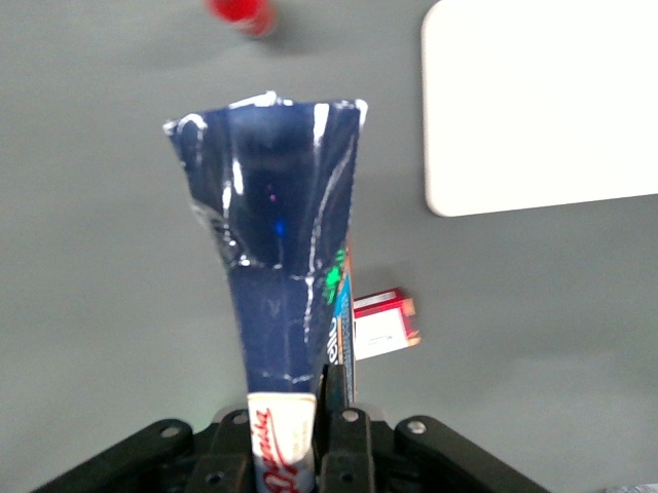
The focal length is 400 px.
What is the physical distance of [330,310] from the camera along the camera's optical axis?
0.09 meters

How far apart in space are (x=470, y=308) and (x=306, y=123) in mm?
407

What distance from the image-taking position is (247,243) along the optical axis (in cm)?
8.3

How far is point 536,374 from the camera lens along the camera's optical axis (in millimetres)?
482

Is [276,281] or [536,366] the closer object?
[276,281]

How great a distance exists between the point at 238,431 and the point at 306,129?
0.272 ft

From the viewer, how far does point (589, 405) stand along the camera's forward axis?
50.5 cm

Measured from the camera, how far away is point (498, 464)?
0.306ft

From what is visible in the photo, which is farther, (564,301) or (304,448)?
(564,301)

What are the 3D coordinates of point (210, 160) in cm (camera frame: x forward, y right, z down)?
(8.0, -2.4, -1.8)

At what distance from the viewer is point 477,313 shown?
17.51 inches

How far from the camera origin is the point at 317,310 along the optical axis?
3.47 inches

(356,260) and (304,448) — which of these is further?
(356,260)

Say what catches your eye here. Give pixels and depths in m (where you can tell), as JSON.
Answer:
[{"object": "cookie box", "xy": [283, 247], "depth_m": 0.083}, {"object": "tray", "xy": [544, 102]}]

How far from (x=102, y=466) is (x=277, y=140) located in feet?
0.29

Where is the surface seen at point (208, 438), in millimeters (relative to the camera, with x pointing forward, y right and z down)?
(115, -36, 54)

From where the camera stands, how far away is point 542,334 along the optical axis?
1.516ft

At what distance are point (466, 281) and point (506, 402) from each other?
184 mm
